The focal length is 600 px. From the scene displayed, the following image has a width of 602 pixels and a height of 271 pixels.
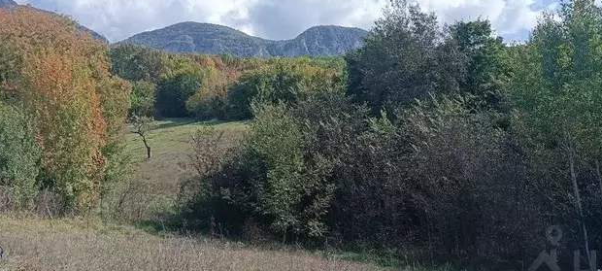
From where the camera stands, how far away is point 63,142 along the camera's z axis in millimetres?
21979

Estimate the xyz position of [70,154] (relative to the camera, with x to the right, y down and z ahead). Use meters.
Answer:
(-8.58, 0.72, 22.05)

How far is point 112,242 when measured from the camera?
13.1 metres

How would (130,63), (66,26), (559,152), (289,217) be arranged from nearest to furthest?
(559,152) < (289,217) < (66,26) < (130,63)

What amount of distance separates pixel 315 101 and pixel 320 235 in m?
5.30

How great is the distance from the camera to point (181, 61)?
259 feet

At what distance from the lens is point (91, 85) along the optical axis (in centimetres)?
2441

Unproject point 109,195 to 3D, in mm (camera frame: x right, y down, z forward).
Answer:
(-7563, 2363, 23470)

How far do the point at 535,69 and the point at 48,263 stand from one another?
12.5 m

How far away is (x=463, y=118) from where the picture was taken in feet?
57.2

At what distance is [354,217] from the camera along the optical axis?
18.8m

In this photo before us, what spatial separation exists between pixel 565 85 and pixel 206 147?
1200 centimetres

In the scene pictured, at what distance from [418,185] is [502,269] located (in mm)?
3540

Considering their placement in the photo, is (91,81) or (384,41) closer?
(384,41)

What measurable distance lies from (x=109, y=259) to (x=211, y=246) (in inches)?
163

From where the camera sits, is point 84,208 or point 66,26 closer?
point 84,208

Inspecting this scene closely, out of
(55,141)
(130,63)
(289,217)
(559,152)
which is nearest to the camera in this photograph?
(559,152)

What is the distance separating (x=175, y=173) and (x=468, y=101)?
19791 millimetres

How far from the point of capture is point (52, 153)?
21.9 m

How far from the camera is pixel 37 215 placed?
19.2 metres

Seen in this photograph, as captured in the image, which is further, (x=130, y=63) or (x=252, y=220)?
(x=130, y=63)

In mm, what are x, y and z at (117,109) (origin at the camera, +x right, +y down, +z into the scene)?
(-8235, -1179, 26460)

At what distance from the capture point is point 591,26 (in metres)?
14.3
